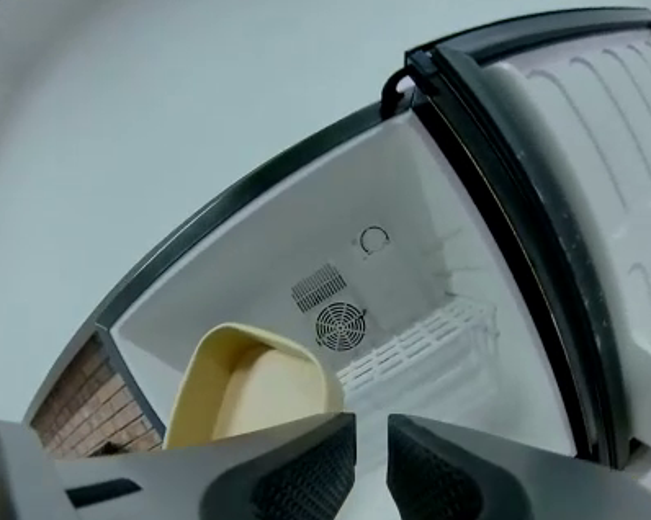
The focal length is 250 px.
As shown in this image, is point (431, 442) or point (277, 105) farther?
point (277, 105)

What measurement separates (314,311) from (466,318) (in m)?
0.25

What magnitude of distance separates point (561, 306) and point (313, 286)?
351mm

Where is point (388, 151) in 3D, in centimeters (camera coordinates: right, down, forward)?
(5.6, -10.3, 22.0)

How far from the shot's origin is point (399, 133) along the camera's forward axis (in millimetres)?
203

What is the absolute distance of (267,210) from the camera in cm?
22.4

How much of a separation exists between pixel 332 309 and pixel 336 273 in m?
0.06

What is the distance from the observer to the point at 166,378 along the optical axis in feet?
0.85

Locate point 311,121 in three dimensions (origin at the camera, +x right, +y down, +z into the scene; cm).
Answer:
(-3.9, -32.1, 55.3)

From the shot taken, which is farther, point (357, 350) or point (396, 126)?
point (357, 350)

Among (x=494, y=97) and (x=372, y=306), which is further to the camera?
(x=372, y=306)

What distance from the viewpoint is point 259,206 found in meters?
0.21

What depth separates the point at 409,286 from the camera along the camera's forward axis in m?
0.39

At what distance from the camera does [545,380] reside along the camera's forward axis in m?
0.17

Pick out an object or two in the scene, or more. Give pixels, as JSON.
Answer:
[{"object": "fridge door", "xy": [633, 213]}, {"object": "container", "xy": [249, 383]}]

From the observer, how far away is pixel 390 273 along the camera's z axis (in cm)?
39.9

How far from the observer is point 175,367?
0.932ft

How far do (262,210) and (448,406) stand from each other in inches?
16.32
